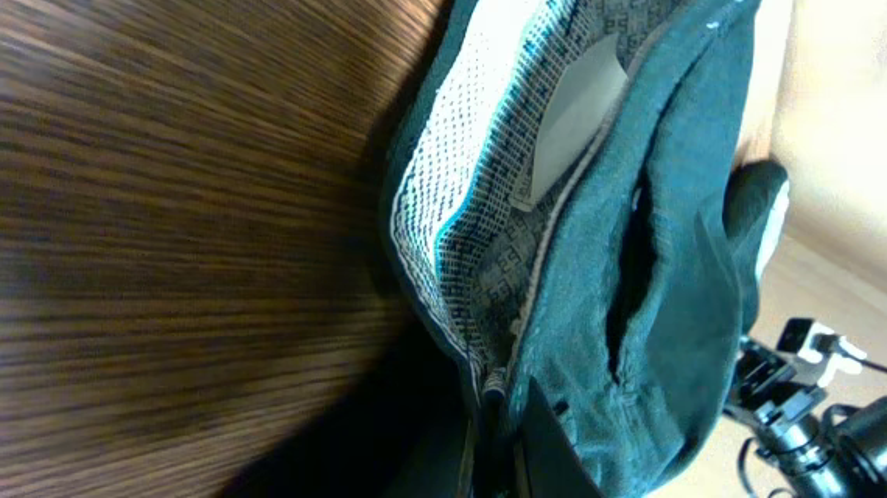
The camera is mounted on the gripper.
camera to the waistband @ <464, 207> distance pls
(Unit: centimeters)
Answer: about 11.0 centimetres
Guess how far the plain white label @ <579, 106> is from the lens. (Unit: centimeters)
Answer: about 12.6 centimetres
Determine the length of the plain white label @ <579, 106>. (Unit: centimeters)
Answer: about 4.5 centimetres
